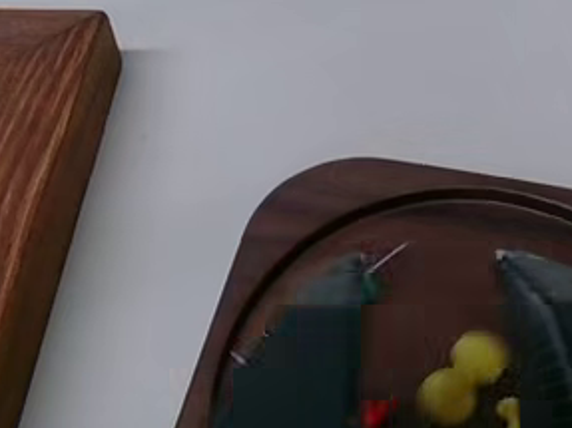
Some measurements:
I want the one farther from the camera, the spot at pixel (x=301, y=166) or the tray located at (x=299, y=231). My answer is the spot at pixel (x=301, y=166).
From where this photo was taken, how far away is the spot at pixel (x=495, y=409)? About 12.3 cm from the camera.
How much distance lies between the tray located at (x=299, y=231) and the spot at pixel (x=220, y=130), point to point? Just about 4.1 cm.
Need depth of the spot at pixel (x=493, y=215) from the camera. Close to 14.6 cm.
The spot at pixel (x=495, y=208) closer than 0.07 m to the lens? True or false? false
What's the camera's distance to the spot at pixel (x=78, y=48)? It's 16.9 cm away.
